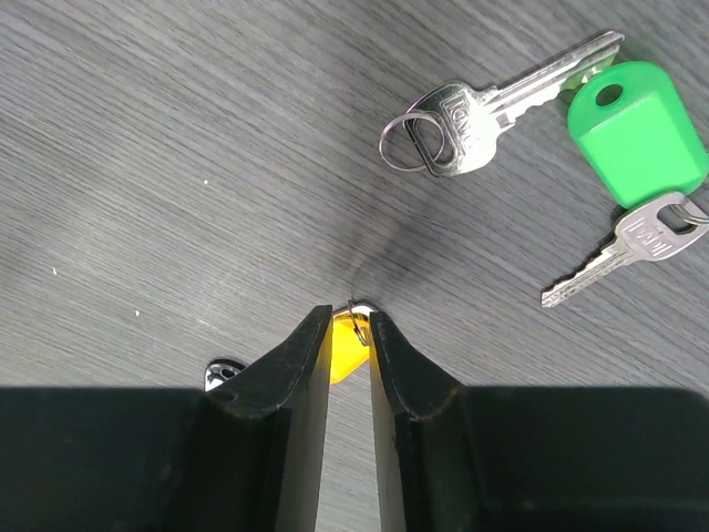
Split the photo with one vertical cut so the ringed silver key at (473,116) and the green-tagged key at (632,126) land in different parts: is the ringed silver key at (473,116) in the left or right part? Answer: left
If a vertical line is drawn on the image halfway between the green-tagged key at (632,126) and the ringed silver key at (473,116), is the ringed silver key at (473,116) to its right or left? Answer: left
